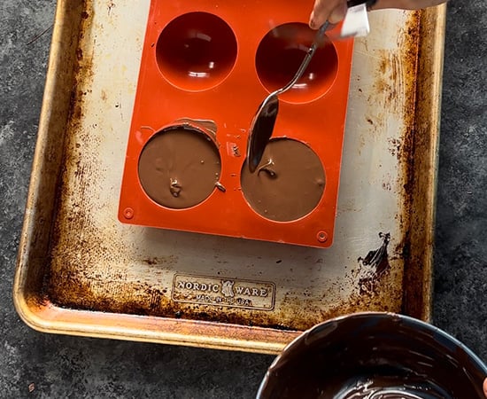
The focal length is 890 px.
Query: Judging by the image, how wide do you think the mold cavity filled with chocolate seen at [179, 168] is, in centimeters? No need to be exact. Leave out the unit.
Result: 7
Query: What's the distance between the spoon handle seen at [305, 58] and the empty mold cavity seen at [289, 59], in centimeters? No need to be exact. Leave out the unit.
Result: 4
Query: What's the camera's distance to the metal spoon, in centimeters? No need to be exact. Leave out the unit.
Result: 70
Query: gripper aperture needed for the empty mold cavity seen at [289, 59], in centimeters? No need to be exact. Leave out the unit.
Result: 7
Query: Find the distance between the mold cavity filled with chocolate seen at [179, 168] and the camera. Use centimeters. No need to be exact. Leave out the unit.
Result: 70
